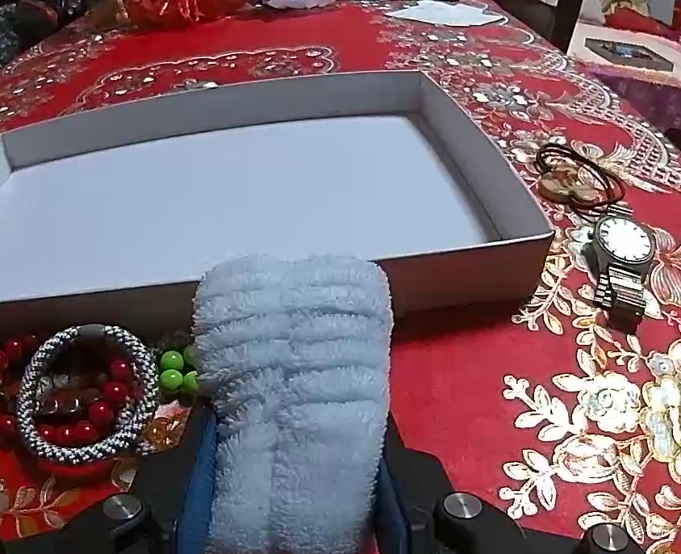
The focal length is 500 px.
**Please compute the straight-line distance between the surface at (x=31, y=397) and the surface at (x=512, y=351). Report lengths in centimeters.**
19.1 centimeters.

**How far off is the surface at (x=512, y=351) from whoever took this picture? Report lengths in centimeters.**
19.4 centimeters.

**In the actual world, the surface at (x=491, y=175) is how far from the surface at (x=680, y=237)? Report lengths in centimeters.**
12.8 centimeters.

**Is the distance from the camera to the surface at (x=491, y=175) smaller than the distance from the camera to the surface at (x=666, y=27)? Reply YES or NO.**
YES.

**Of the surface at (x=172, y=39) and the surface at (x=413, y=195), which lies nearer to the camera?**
The surface at (x=413, y=195).

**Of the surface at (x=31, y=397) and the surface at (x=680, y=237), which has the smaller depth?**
The surface at (x=31, y=397).

